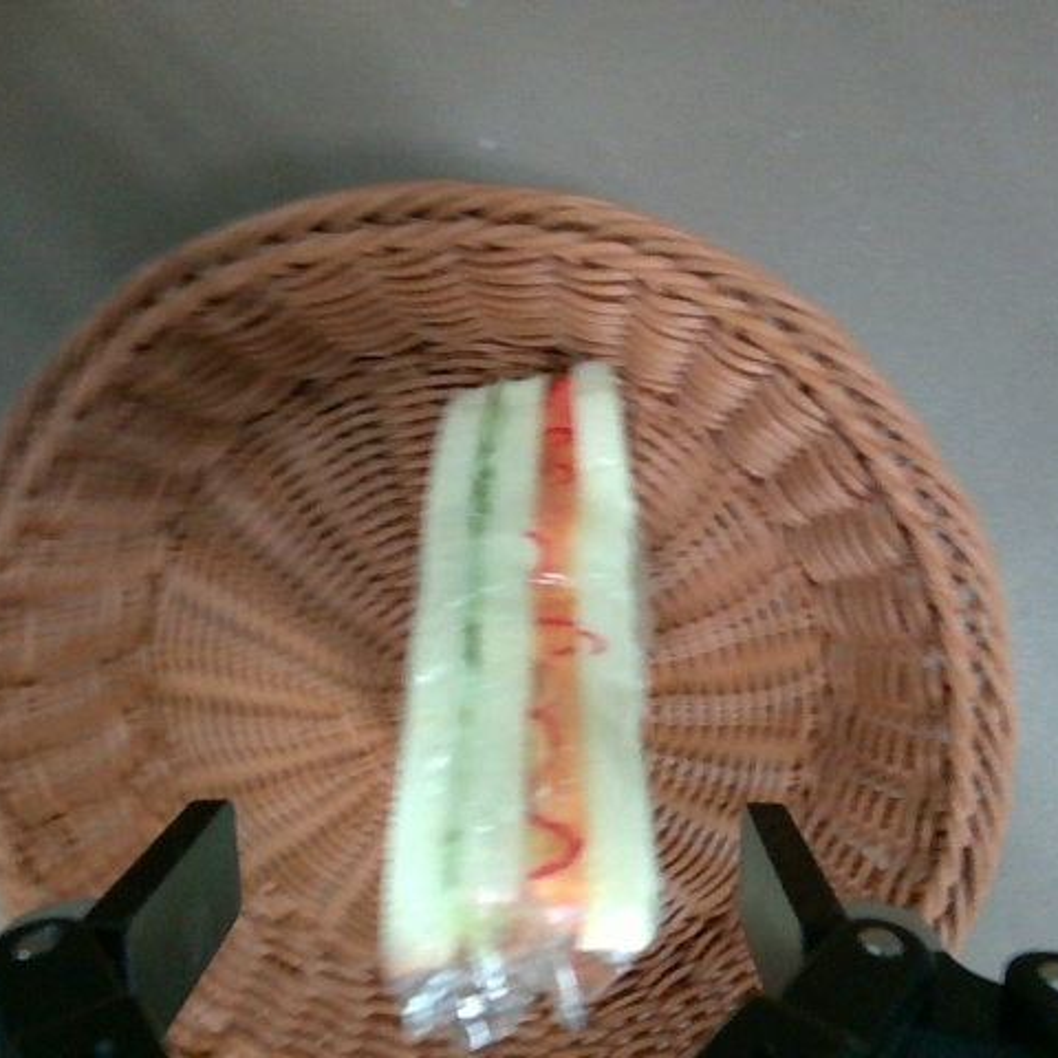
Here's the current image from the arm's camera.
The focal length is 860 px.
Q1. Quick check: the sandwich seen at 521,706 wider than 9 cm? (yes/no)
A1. No.

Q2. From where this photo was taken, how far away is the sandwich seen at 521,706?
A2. About 0.174 m from the camera.

